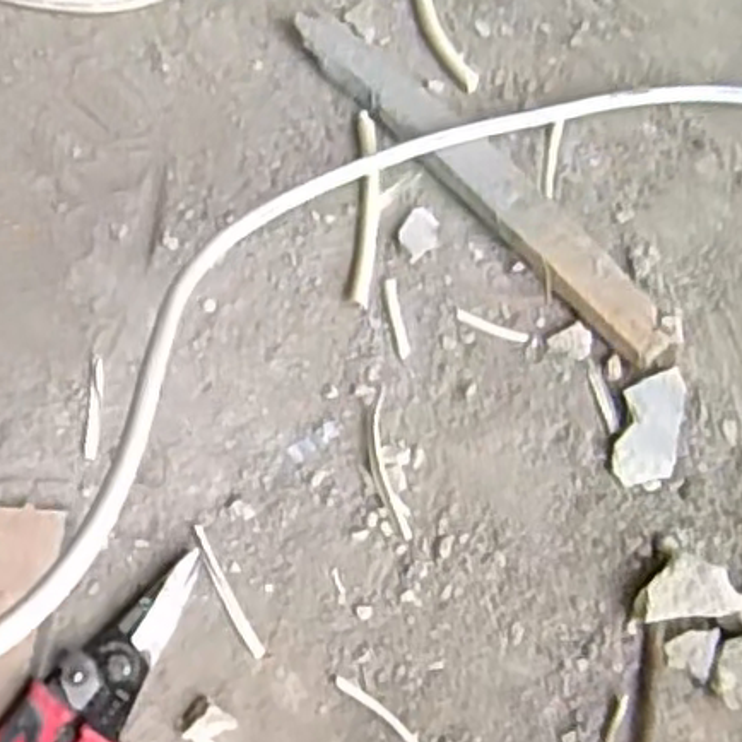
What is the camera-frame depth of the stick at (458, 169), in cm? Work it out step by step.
Edges: (303, 14), (664, 353)
True span across the line of sight ≈ 26.6 cm
Apparent span = √((664 - 303)² + (353 - 14)²) = 495 px
Focal length ≈ 1040 px
Depth = focal length × true span / apparent span = 1040 × 26.6 / 495 = 55.9 cm
